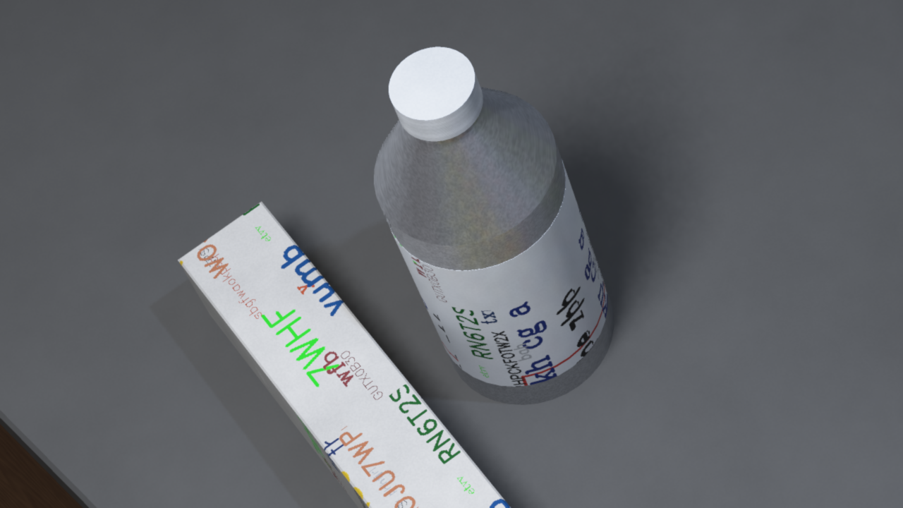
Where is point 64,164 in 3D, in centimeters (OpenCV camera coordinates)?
(-16.4, -3.8, 116.1)

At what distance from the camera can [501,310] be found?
99.0 centimetres

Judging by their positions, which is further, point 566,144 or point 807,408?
point 566,144

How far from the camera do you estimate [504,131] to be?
37.22 inches

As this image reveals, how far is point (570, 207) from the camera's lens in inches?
38.72

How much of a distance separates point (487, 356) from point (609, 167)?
11.8 centimetres

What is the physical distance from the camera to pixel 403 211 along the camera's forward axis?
95.7cm

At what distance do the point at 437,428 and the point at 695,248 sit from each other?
13.8cm

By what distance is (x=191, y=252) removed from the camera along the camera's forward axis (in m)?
1.067

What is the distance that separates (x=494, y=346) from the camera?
101.2cm

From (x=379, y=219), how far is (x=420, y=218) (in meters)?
0.158

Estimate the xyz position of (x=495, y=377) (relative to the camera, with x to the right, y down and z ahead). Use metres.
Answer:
(0.017, 0.047, 1.035)

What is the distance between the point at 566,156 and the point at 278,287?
5.38 inches

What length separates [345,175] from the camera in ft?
3.692

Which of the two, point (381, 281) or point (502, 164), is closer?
point (502, 164)

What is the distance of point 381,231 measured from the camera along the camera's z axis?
43.59 inches

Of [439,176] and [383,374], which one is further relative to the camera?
[383,374]
